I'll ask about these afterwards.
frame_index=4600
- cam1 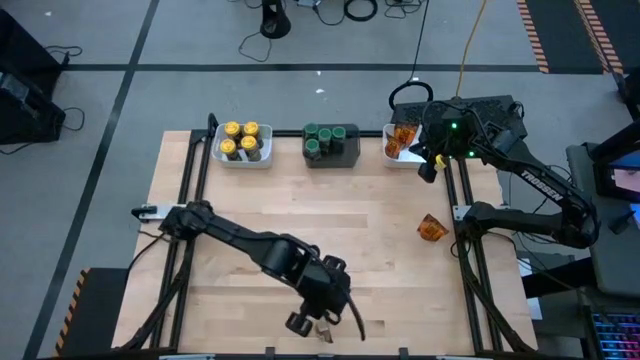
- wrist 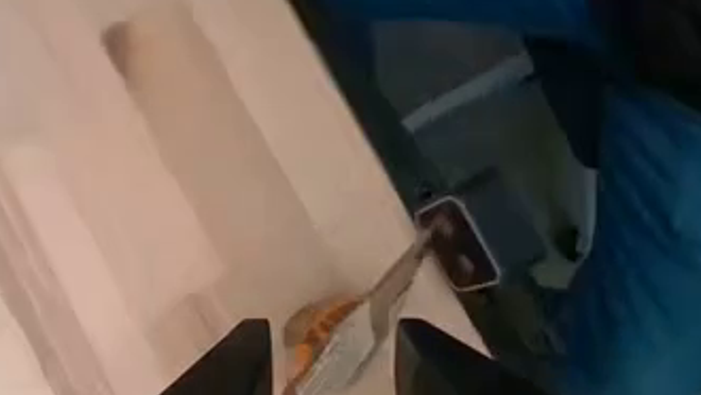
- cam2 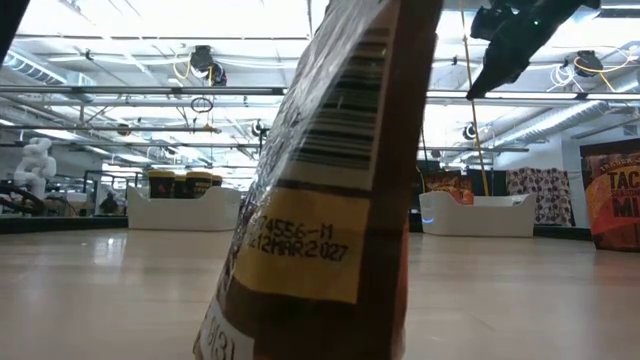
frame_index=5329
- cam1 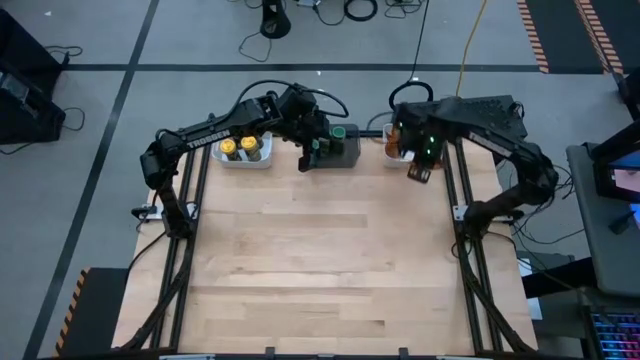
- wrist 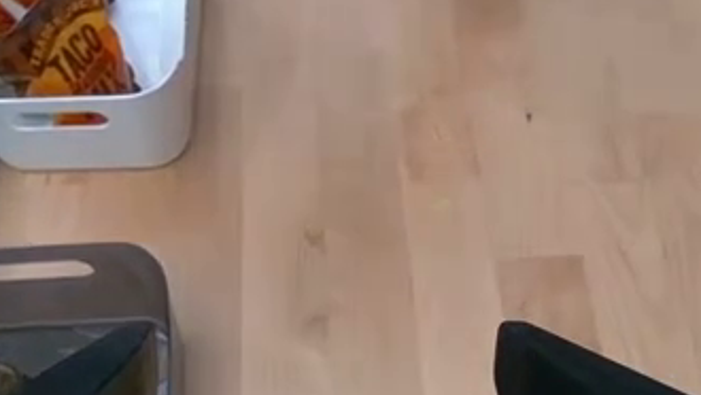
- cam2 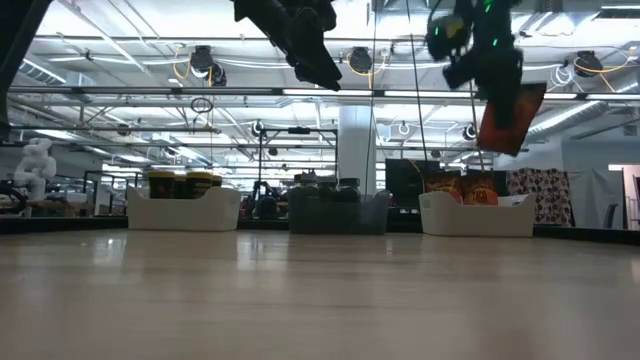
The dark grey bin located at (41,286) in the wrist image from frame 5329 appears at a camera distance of 32.0 cm.
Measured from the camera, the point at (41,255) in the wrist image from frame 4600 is 29.8 cm away.
